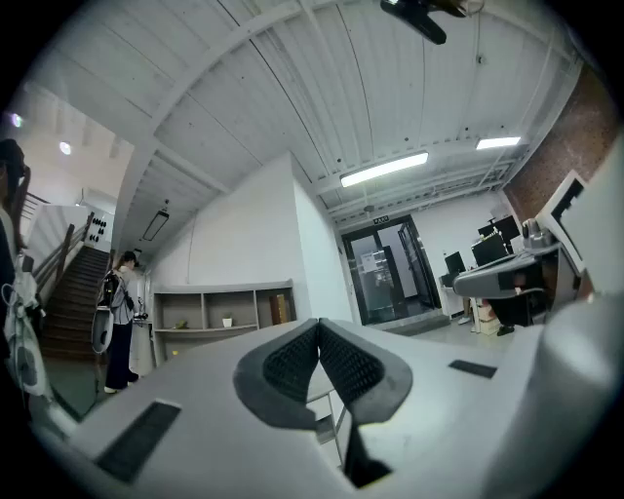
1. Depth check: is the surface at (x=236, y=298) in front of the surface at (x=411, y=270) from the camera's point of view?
yes
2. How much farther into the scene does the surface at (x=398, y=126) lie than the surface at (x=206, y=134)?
Measured from the camera, the surface at (x=398, y=126) sits behind the surface at (x=206, y=134) by 0.24 metres.
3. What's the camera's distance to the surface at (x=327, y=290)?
From the lens, the surface at (x=327, y=290) is about 1.44 metres away.
